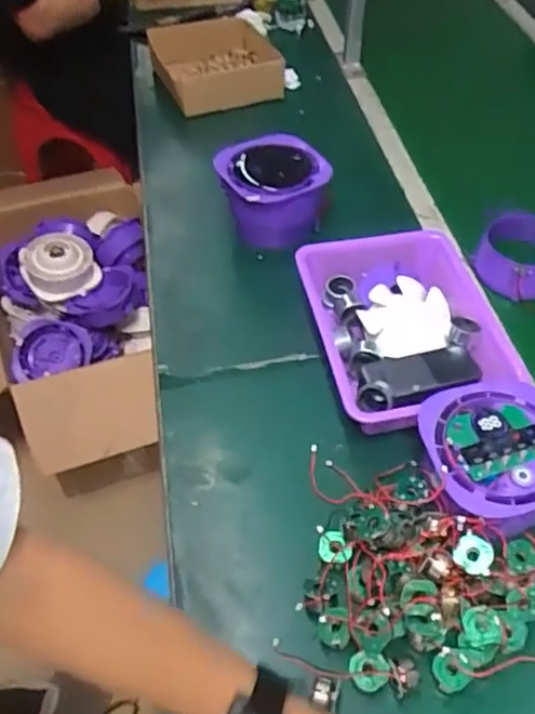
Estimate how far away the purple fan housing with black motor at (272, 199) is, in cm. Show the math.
Opposite edges: (213, 168), (332, 168)
Real size ≈ 16.6 cm
Size in the image = 332 - 213 = 119 px
Focal length ≈ 650 px
Depth = focal length × real size / size in the image = 650 × 16.6 / 119 = 90.7 cm
